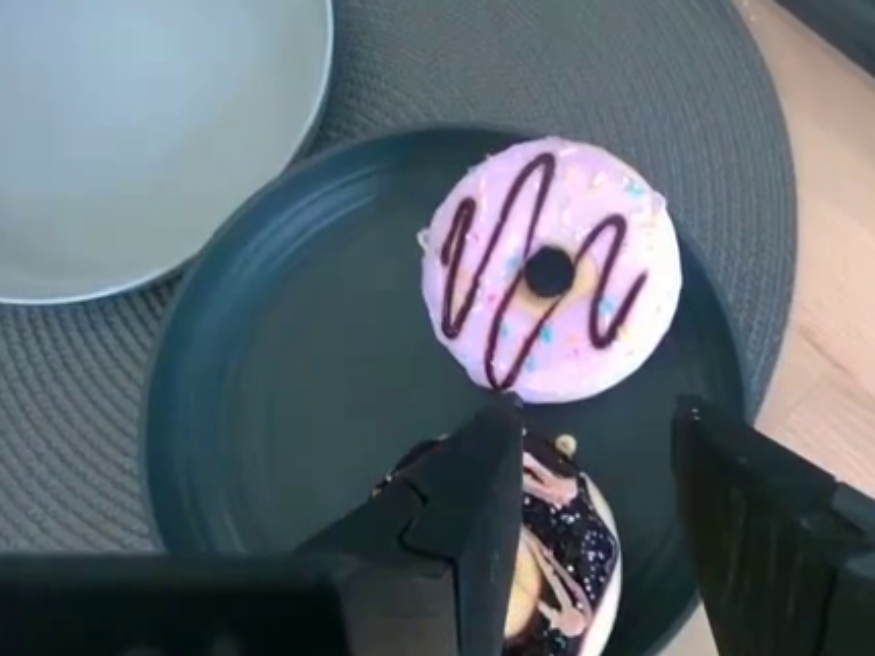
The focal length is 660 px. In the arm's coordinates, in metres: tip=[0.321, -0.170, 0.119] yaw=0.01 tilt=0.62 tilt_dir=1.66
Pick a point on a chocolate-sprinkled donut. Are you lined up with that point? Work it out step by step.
Chocolate-sprinkled donut: pixel (560, 555)
Where the gripper would land if lowered straight down: (590, 474)
Gap right in the picture ≈ -0.009 m
Gap up in the picture ≈ -0.023 m
Picture right, in the arm's axes = (cos(yaw), sin(yaw)) = (cos(0.01), sin(0.01)) = (1.000, 0.010)
Picture up, in the arm's axes = (-sin(yaw), cos(yaw)) = (-0.010, 1.000)
Move = gap right × picture right + gap up × picture up = -0.009 × (1.000, 0.010) + (-0.023) × (-0.010, 1.000) = (-0.009, -0.023) m
New position = tip + move = (0.321, -0.170) + (-0.009, -0.023) = (0.312, -0.193) m
Distance to move = √((-0.009)² + (-0.023)²) = 0.025 m
Lined up (within 0.02 m)? 0.025 ≥ 0.02, so no
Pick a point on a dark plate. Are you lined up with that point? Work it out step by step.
Dark plate: pixel (275, 404)
Where the gripper would land if lowered straight down: (590, 474)
Gap right in the picture ≈ -0.110 m
Gap up in the picture ≈ 0.025 m
Picture right, in the arm's axes = (cos(yaw), sin(yaw)) = (cos(0.01), sin(0.01)) = (1.000, 0.010)
Picture up, in the arm's axes = (-sin(yaw), cos(yaw)) = (-0.010, 1.000)
Move = gap right × picture right + gap up × picture up = -0.110 × (1.000, 0.010) + 0.025 × (-0.010, 1.000) = (-0.110, 0.024) m
New position = tip + move = (0.321, -0.170) + (-0.110, 0.024) = (0.211, -0.146) m
Distance to move = √((-0.110)² + 0.024²) = 0.113 m
Lined up (within 0.02 m)? 0.113 ≥ 0.02, so no
